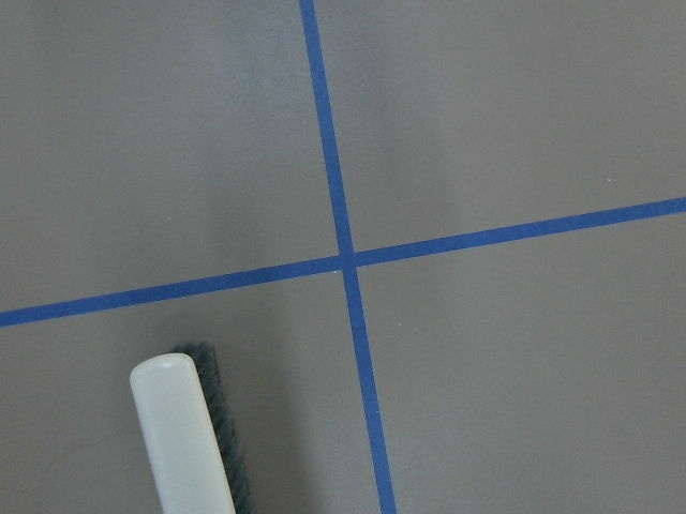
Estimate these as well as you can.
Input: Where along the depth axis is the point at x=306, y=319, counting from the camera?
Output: 33.3 cm.
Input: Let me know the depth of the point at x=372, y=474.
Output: 32.8 cm.
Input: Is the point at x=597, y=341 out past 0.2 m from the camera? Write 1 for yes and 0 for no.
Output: 1
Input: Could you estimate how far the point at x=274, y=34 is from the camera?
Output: 34.1 cm.
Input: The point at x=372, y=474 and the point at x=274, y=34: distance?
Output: 30.5 cm.
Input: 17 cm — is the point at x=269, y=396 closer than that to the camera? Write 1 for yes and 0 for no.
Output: 0
